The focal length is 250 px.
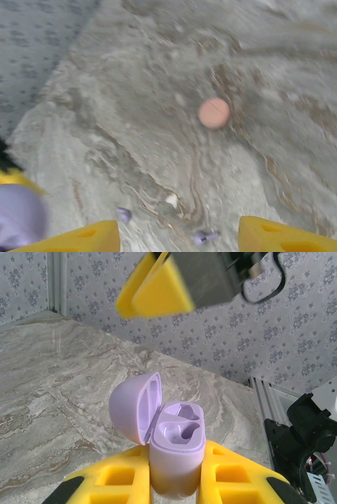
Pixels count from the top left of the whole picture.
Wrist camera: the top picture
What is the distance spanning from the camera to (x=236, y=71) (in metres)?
0.42

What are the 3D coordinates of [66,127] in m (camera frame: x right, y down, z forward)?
(-0.235, 0.003, 0.583)

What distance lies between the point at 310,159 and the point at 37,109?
2.116 ft

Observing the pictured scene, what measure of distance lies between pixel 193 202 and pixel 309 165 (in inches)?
6.46

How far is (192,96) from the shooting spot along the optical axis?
0.45 metres

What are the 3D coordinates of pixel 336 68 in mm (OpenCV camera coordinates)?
(236, -81, 347)

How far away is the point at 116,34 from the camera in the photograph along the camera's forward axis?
25.26 inches

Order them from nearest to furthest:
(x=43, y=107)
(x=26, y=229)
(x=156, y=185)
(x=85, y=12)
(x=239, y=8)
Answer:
(x=26, y=229) → (x=156, y=185) → (x=239, y=8) → (x=43, y=107) → (x=85, y=12)

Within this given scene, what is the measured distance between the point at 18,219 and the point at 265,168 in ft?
0.97

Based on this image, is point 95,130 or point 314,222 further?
point 95,130

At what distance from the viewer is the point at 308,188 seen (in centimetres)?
30.1

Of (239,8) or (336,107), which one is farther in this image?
(239,8)

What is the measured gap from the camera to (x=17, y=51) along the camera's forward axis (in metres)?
0.68

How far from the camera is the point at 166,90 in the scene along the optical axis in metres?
0.48

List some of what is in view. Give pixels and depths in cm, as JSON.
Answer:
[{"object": "grey marbled table", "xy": [290, 77], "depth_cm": 37.4}, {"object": "lilac-purple bead-like earbud", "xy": [123, 214], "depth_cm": 39.9}, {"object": "round salmon-pink disc", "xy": [213, 113], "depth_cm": 38.7}]

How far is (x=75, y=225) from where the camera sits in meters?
0.45

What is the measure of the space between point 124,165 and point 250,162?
22.1 cm

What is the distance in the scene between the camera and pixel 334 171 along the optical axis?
0.30 metres
